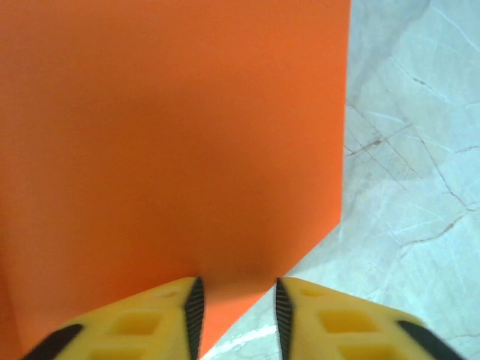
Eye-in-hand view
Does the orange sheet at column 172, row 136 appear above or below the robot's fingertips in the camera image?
In the camera image, the orange sheet at column 172, row 136 is above the robot's fingertips.
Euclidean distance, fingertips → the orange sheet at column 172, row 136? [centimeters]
5.2 cm away.
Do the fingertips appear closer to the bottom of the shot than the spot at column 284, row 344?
No.
